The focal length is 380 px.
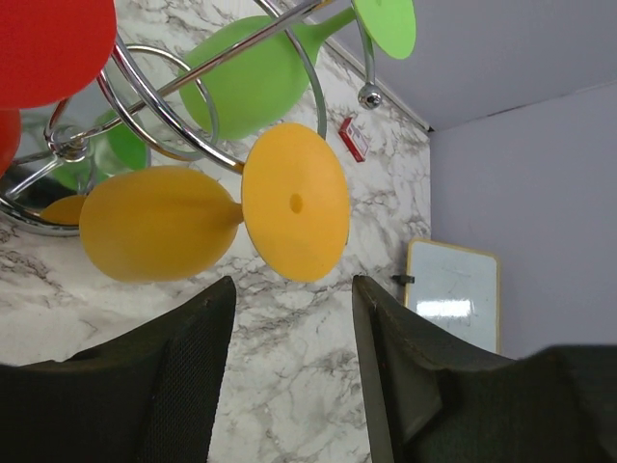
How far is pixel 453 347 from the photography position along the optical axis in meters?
0.076

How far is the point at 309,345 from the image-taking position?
53.2 centimetres

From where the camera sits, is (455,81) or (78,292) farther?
(455,81)

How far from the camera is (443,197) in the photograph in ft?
3.039

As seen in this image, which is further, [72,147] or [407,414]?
[72,147]

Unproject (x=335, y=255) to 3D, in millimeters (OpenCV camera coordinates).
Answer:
(12, 9, 194)

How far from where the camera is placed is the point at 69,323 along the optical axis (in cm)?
31.0

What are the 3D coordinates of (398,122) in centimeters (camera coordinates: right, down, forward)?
(18.5, -24.4, 80.5)

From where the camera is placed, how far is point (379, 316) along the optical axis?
9.9cm

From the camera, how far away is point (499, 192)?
33.15 inches

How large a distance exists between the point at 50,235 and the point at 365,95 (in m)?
0.273

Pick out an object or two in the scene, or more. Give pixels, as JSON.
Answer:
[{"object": "orange glass", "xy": [158, 222]}]

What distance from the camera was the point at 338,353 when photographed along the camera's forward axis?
22.78 inches

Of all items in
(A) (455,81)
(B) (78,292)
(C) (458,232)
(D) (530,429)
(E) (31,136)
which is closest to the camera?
(D) (530,429)

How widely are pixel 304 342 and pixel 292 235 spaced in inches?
14.86

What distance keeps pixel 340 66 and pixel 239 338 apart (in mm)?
484

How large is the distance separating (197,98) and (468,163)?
2.530 ft

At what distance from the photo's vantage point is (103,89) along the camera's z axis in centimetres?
17.9
